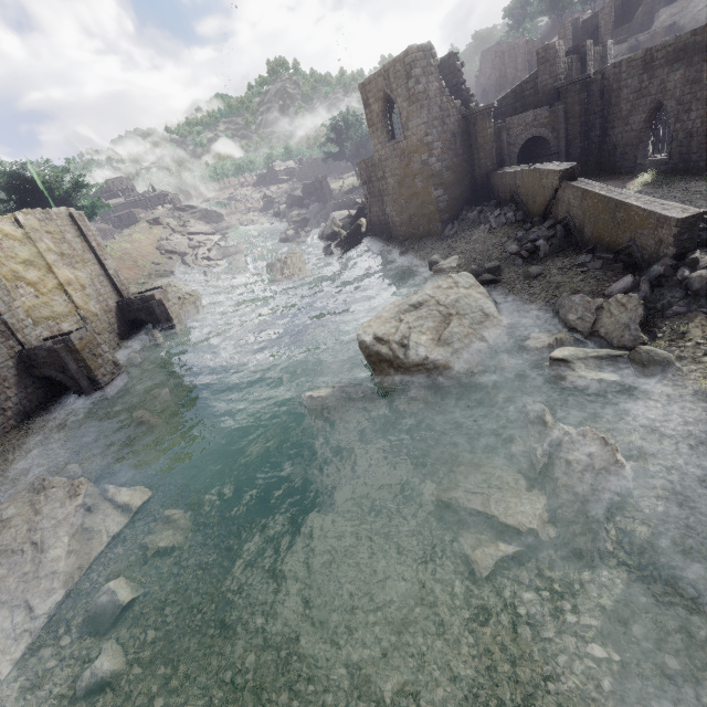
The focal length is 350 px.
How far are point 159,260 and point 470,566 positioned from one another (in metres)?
55.9

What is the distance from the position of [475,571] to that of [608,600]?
8.24 feet

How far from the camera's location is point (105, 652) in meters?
8.21

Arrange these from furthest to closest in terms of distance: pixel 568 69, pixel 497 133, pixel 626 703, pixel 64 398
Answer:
pixel 568 69, pixel 497 133, pixel 64 398, pixel 626 703

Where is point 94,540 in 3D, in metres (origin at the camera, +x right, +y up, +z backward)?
(-8.09, -5.85, -11.04)

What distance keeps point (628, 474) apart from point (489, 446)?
11.8 ft

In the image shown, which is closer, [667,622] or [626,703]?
[626,703]

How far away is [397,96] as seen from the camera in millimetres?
23641

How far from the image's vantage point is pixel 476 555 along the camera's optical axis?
827 cm

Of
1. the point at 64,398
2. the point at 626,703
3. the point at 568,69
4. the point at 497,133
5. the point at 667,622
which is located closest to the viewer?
the point at 626,703

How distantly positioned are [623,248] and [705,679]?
13.2 m

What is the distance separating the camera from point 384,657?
23.9 ft

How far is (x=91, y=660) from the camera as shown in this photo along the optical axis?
8.34 m

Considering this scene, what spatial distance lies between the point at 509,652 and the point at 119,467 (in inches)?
576

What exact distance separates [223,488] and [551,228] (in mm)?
18978

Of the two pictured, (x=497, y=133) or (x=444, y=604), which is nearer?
(x=444, y=604)

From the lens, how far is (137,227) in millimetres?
63938

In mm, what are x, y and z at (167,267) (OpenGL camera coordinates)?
(-26180, 12041, -49719)

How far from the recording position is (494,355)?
46.2 feet

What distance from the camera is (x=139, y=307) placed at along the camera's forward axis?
27203 millimetres

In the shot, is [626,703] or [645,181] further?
[645,181]

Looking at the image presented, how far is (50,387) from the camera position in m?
20.0

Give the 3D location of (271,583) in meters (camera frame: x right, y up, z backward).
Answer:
(-2.15, -6.01, -9.23)
